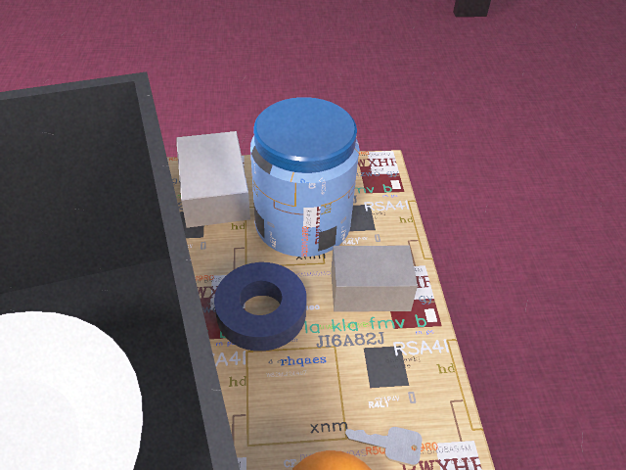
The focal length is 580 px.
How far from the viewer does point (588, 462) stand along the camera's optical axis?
3.426 ft

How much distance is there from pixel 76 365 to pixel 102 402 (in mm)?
26

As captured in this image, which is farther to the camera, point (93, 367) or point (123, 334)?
point (123, 334)

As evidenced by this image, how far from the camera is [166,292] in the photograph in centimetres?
45.4

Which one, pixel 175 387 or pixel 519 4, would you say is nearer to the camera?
pixel 175 387

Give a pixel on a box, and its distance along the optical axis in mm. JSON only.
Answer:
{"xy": [212, 179], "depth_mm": 497}

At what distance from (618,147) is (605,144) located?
0.035 m

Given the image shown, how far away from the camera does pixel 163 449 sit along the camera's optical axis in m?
0.370

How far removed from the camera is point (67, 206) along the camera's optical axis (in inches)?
16.06

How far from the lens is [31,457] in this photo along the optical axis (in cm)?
25.4

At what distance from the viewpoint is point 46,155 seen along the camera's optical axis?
374 millimetres

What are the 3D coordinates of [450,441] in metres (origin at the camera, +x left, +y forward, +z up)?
(-0.091, 0.383, -0.137)

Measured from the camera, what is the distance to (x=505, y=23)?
2.155 metres

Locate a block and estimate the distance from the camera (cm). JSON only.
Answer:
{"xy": [373, 278], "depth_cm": 43.2}

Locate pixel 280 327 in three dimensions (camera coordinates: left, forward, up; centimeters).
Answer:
(2.4, 41.7, -6.7)

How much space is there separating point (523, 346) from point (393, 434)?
916mm

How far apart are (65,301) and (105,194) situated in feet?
0.319

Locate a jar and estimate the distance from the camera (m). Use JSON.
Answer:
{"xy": [303, 175], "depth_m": 0.419}

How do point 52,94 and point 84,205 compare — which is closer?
point 52,94

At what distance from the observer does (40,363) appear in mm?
281
